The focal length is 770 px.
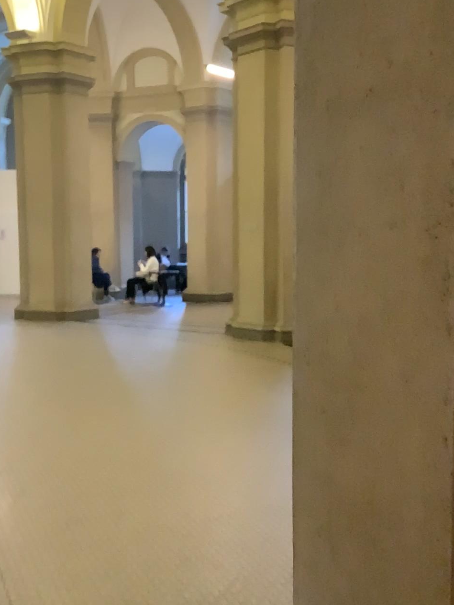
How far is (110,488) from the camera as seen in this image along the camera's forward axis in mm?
4504

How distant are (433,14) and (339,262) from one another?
1.62 feet

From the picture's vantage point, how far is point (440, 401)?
51.4 inches

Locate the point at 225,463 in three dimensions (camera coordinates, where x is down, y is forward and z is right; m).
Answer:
(1.04, 4.99, -0.01)

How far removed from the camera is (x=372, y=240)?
1.45m

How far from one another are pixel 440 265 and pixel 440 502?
0.40 metres

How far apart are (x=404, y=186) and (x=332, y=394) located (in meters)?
0.47

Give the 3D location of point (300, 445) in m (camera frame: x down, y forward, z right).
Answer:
(0.32, 1.72, 0.16)

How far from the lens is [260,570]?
345cm

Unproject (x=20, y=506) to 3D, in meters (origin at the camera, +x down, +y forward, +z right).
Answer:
(1.12, 4.20, -1.13)

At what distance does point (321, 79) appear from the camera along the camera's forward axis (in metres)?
1.59

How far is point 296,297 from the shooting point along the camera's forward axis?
1.71 metres

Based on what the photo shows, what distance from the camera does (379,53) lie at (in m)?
1.40

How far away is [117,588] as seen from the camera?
325 cm

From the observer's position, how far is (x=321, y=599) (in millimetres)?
1681

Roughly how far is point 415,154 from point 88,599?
251cm
